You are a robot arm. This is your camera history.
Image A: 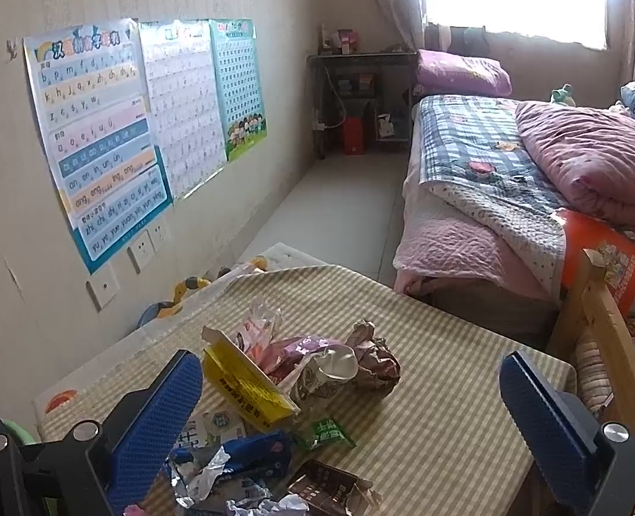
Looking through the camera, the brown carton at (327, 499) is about 0.28 m away.
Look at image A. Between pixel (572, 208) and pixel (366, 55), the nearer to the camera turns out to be pixel (572, 208).
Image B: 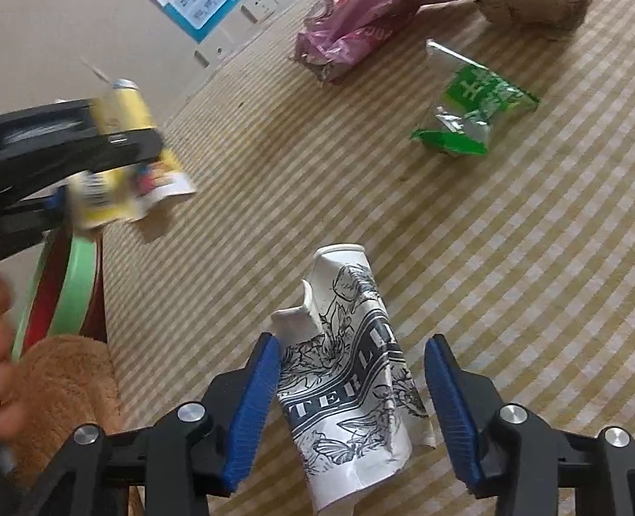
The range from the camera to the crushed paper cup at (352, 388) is 0.11 m.
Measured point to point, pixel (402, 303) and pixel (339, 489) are 0.08 m apart.
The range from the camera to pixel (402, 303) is 0.14 m.
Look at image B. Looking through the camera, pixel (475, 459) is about 0.06 m away.
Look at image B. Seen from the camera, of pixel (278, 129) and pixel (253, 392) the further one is pixel (278, 129).
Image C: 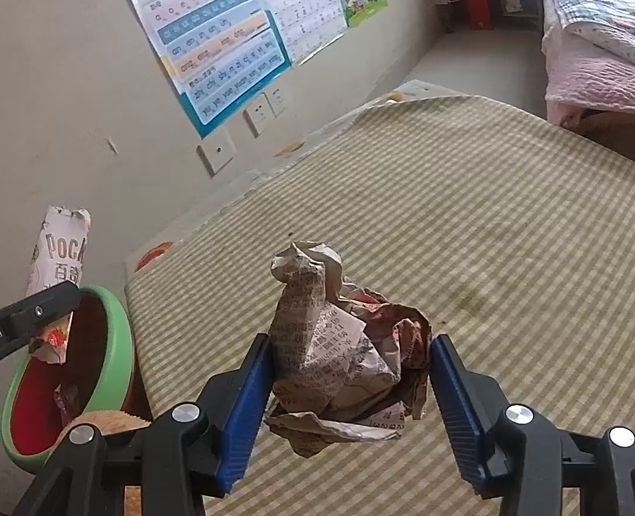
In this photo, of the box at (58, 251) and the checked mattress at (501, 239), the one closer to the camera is the box.
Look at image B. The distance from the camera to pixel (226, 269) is 0.21 m.
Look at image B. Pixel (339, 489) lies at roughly 0.09 m from the camera.
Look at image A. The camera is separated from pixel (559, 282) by 0.46 m.
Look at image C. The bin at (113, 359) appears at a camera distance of 0.31 m.
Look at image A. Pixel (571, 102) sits 1.37 m from the camera.
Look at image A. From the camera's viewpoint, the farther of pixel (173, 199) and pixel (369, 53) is pixel (369, 53).
